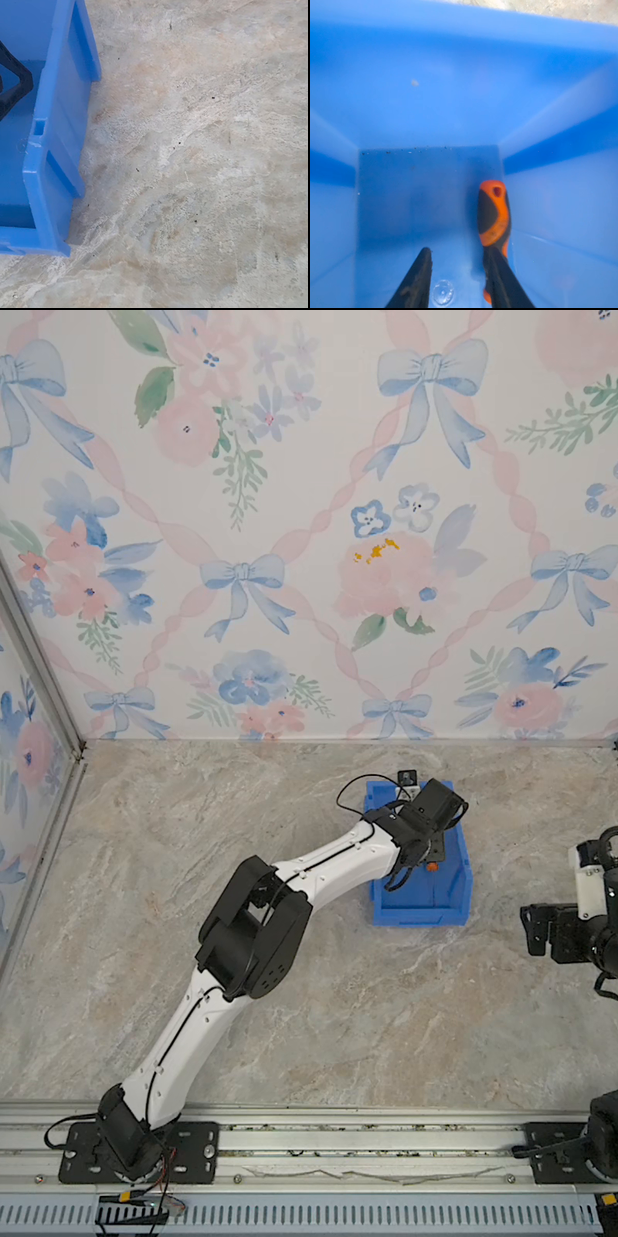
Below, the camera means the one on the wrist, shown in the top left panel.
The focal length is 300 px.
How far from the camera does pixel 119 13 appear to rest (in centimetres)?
41.5

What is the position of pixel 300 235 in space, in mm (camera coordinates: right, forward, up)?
(135, 275, -72)

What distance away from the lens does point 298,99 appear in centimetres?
34.1

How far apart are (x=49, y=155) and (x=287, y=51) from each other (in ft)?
0.966

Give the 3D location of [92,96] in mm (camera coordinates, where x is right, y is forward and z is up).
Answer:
(-72, 359, 60)

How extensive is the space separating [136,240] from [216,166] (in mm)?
107

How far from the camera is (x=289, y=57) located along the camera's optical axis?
366mm

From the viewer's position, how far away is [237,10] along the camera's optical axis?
40.3cm

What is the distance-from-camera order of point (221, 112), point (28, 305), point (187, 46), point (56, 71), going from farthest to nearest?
1. point (187, 46)
2. point (221, 112)
3. point (28, 305)
4. point (56, 71)

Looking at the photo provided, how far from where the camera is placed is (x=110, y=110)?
349mm

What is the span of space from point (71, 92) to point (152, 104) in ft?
0.315

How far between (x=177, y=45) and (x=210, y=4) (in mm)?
74

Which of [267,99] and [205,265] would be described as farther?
[267,99]

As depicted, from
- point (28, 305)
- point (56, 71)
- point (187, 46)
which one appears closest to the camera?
point (56, 71)

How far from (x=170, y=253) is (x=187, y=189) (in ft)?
0.204

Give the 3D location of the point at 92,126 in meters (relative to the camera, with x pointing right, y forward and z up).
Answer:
(-0.068, 0.342, 0.027)

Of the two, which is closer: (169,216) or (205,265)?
(205,265)

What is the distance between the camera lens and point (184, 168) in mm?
312

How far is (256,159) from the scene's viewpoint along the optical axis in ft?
1.022

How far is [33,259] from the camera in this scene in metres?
0.279

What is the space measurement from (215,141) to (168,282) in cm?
14.4

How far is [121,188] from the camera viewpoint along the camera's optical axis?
1.005 feet

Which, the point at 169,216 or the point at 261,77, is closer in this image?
the point at 169,216
